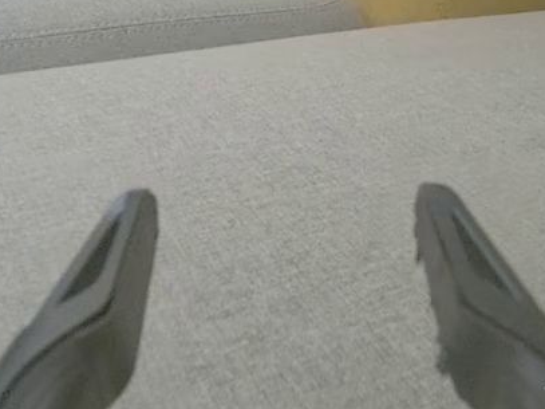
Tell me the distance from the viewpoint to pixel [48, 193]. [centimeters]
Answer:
22.8 cm
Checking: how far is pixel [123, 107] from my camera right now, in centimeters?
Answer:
29.2 cm
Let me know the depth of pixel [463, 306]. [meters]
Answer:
0.082 m
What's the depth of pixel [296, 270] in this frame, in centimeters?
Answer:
20.2 cm
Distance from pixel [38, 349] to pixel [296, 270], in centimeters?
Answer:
13.1 cm
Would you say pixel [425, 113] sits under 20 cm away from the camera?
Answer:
No
